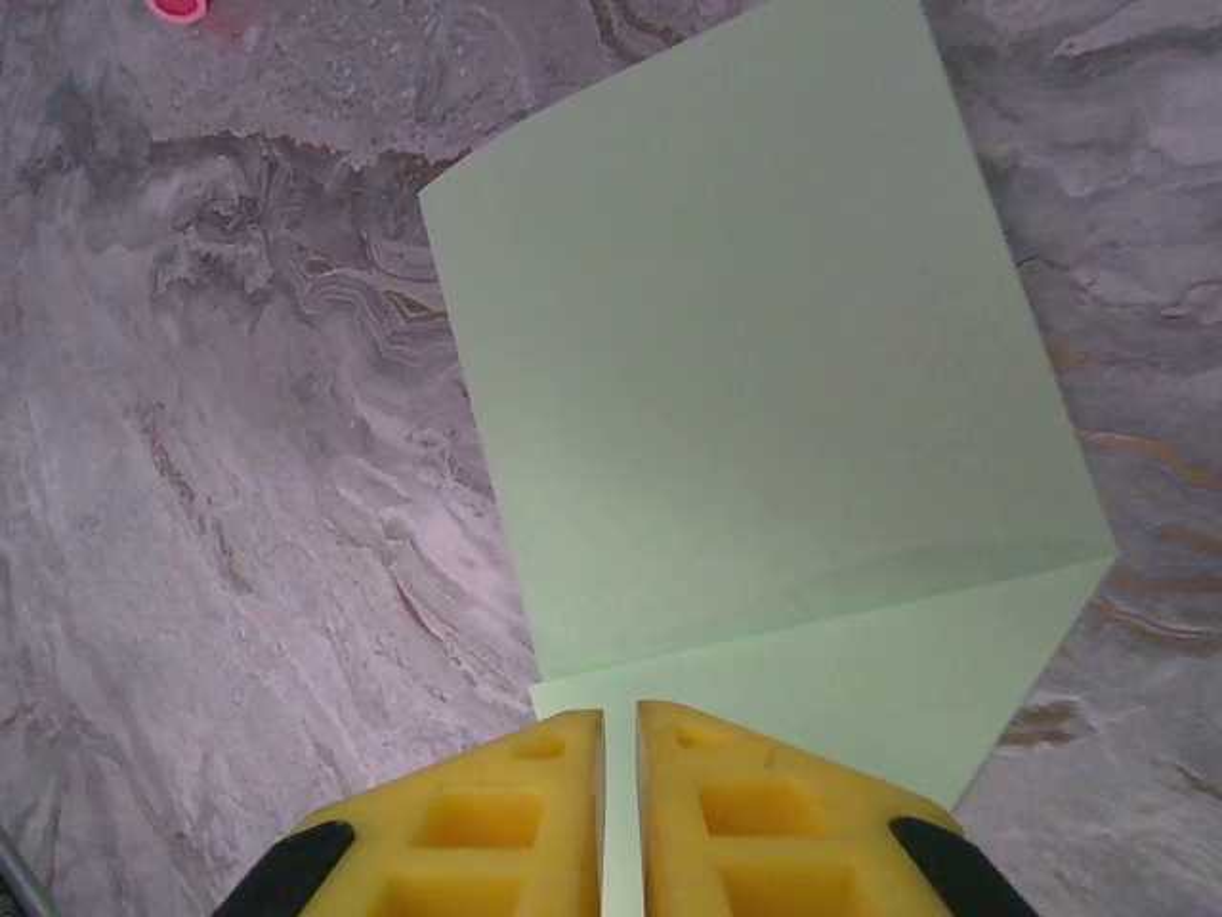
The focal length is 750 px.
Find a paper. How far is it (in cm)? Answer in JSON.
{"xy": [766, 400], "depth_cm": 13.4}
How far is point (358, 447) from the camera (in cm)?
21.4
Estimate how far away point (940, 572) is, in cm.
11.4
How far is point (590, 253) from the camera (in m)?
0.165
